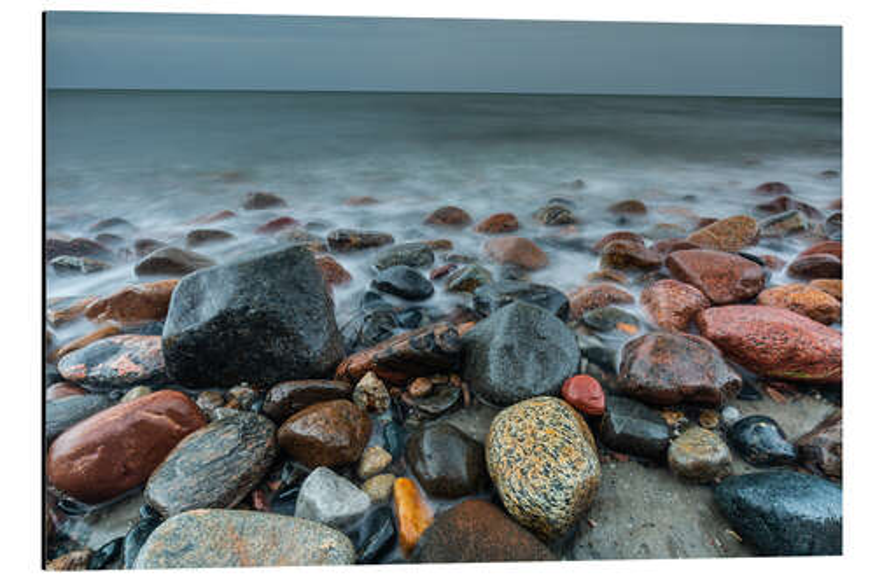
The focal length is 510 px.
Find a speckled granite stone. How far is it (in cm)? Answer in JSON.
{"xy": [242, 542], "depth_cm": 55.7}
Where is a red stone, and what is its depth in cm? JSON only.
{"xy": [119, 446], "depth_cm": 62.5}
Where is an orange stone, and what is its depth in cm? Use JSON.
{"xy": [410, 514], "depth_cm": 59.8}
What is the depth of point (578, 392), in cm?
72.0
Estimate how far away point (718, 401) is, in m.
0.727
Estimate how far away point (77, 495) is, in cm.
60.9
